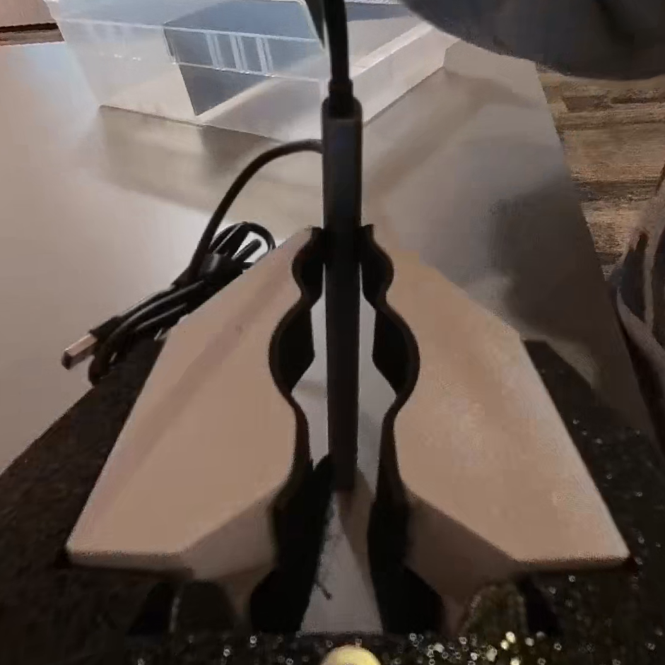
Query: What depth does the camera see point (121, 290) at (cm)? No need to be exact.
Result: Roughly 30 centimetres from the viewpoint.
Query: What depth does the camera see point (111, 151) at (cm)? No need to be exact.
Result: Roughly 44 centimetres from the viewpoint.
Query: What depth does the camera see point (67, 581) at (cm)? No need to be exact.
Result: Roughly 6 centimetres from the viewpoint.
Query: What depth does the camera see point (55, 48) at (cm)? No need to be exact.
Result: Roughly 70 centimetres from the viewpoint.
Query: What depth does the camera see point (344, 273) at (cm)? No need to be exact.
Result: Roughly 14 centimetres from the viewpoint.
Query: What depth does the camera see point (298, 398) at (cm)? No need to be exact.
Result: Roughly 23 centimetres from the viewpoint.
